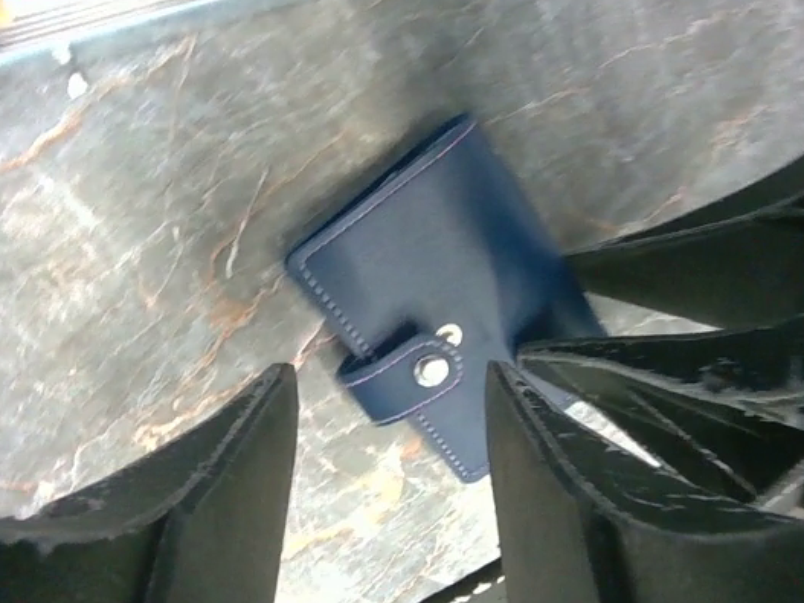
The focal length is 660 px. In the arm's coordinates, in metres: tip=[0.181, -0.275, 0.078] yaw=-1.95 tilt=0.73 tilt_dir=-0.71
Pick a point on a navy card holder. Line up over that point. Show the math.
Navy card holder: at (434, 278)
Going straight down, the gripper lands at: (340, 324)
Error right in the image ≈ 0.030 m
Error up in the image ≈ 0.012 m
Image right, in the arm's axes = (cos(yaw), sin(yaw)) = (cos(-1.95), sin(-1.95)) = (-0.370, -0.929)
Image up, in the arm's axes = (-sin(yaw), cos(yaw)) = (0.929, -0.370)
Move = error right × image right + error up × image up = 0.030 × (-0.370, -0.929) + 0.012 × (0.929, -0.370) = (0.000, -0.032) m
New position = tip + move = (0.181, -0.275) + (0.000, -0.032) = (0.181, -0.307) m
Length of the move = √(0.000² + (-0.032)²) = 0.032 m
Lined up before moving (within 0.02 m)? 0.032 ≥ 0.02, so no
